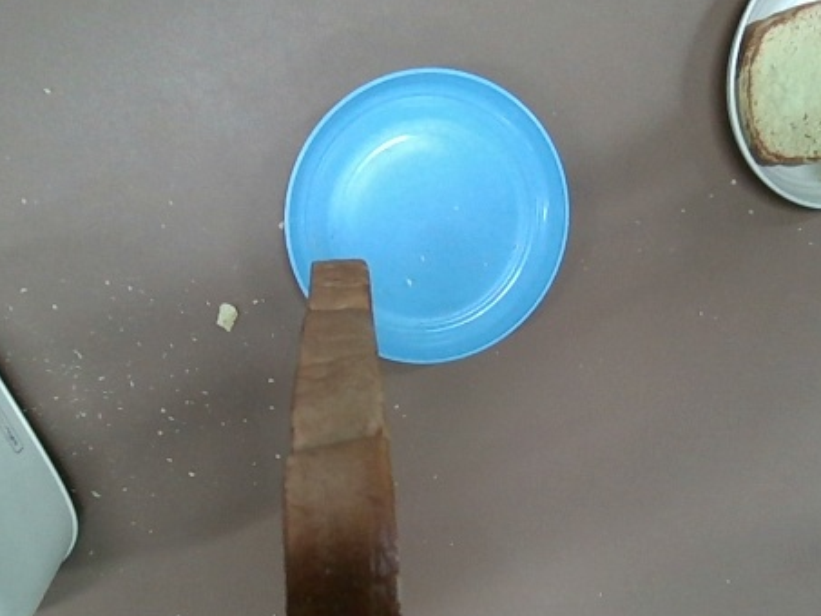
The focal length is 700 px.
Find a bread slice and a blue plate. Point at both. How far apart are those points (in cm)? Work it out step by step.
Bread slice: at (816, 60), depth ≈ 49.2 cm
Blue plate: at (430, 178), depth ≈ 48.6 cm
Offset in the image plane ≈ 28.7 cm
Depth offset = 49.2 − 48.6 = 0.6 cm
Total distance = √(offset in the image plane² + depth offset²) = √(28.7² + 0.6²) = 28.7 cm
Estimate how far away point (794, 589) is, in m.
0.67
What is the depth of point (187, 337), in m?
0.50
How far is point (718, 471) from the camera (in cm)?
61.1
